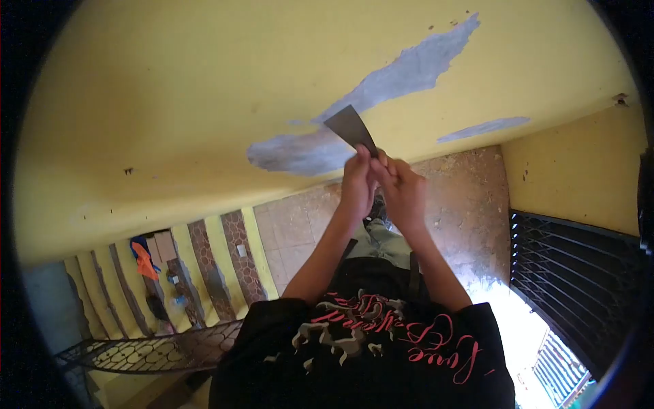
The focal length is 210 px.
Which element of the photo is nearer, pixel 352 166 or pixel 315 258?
pixel 352 166

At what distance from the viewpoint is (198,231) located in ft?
5.59

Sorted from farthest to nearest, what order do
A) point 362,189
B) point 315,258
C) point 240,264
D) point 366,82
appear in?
point 240,264
point 315,258
point 362,189
point 366,82

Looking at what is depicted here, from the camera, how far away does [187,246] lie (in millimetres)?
1617

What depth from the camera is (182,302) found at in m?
1.51

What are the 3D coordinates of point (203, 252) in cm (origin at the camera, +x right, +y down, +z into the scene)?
(-129.0, 50.5, 171.6)

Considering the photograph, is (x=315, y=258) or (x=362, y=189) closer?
(x=362, y=189)

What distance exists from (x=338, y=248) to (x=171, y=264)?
6.685ft

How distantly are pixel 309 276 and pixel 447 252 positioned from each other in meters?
1.73

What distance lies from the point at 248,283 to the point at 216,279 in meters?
0.33

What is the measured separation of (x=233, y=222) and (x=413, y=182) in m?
1.95

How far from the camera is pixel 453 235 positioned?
1698mm

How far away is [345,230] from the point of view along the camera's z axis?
347mm

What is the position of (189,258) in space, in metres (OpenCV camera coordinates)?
(-1.407, 0.562, 1.617)

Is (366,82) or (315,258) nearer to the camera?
(366,82)

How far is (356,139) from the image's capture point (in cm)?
29.7

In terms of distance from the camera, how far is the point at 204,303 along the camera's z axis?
5.412ft

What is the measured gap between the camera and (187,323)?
4.932 ft

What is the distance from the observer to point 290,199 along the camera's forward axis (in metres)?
1.99

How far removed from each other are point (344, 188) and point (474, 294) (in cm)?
224.6

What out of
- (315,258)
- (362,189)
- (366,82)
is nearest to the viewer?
(366,82)

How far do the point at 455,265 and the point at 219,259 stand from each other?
221.7cm

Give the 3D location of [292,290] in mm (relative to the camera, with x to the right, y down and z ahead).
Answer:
(-83, 175, 378)
